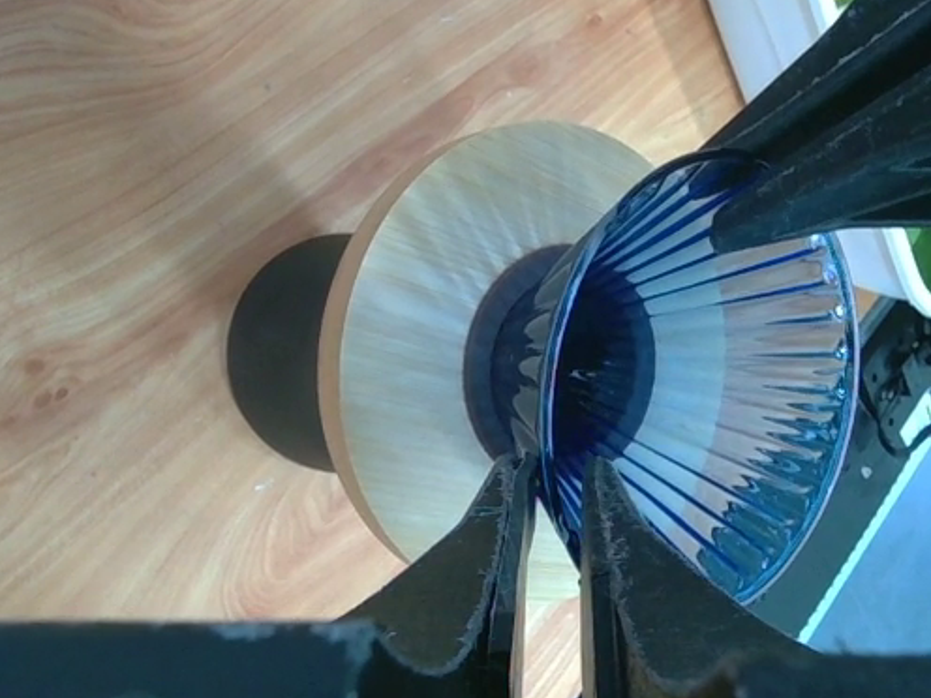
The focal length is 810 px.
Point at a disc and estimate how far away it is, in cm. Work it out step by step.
Pixel: (505, 196)
Edge pixels: (346, 491), (544, 122)
Apparent size = √((544 − 346)² + (491 − 122)²) = 419 px
Real size ≈ 9.5 cm
Distance = focal length × real size ÷ apparent size = 810 × 9.5 ÷ 419 = 18.4 cm
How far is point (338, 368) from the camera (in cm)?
16.4
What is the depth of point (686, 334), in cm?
20.3
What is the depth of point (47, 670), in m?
0.033
